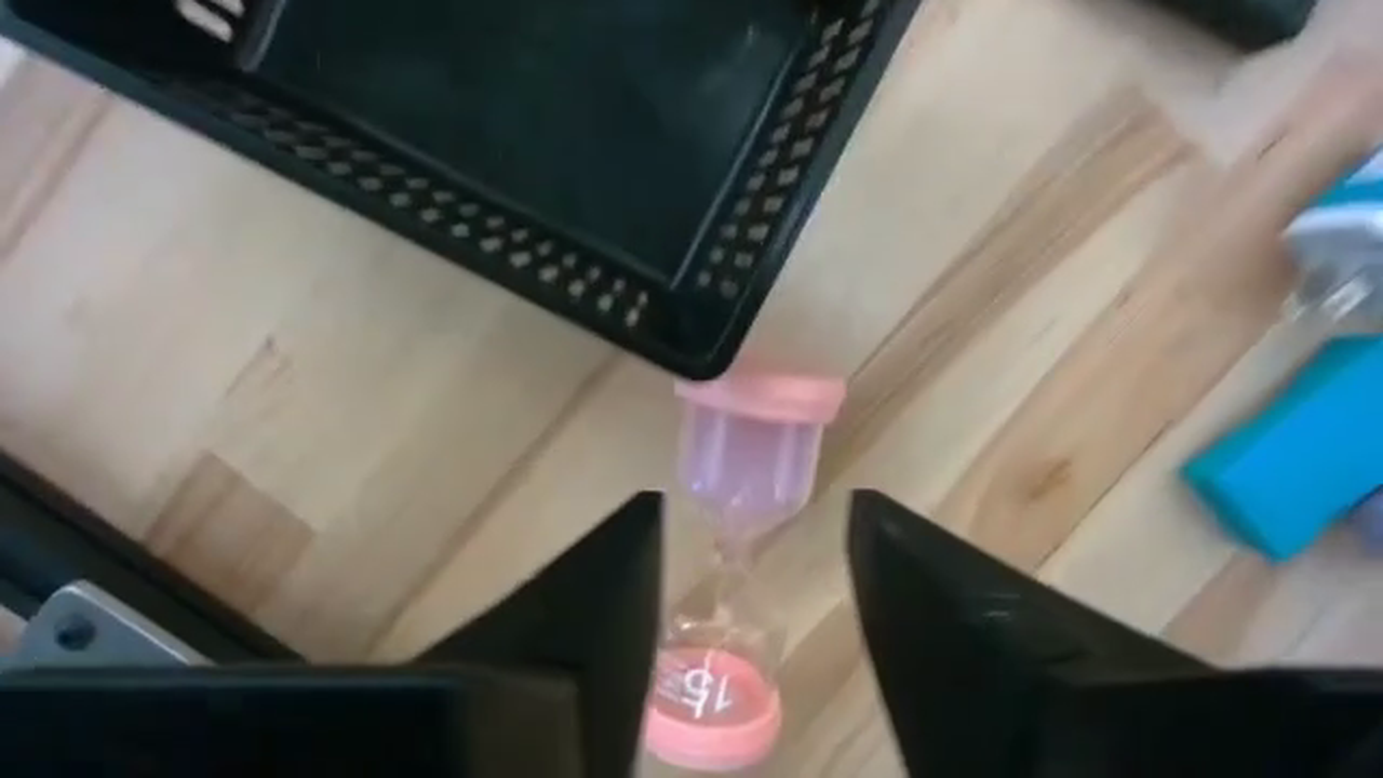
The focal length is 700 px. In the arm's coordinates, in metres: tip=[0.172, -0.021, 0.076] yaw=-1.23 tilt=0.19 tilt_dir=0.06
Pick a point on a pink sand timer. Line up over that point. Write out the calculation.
Pink sand timer: pixel (757, 420)
Going straight down, the gripper lands at: (727, 435)
Error right in the picture ~ 0.007 m
Error up in the picture ~ 0.004 m
Picture right, in the arm's axes = (cos(yaw), sin(yaw)) = (cos(-1.23), sin(-1.23)) = (0.334, -0.942)
Picture up, in the arm's axes = (-sin(yaw), cos(yaw)) = (0.942, 0.334)
Move = error right * picture right + error up * picture up = 0.007 * (0.334, -0.942) + 0.004 * (0.942, 0.334) = (0.006, -0.005) m
New position = tip + move = (0.172, -0.021) + (0.006, -0.005) = (0.178, -0.026) m
Length of the move = sqrt(0.006**2 + (-0.005)**2) = 0.008 m
Already lined up (within 0.02 m)? 0.008 < 0.02, so yes
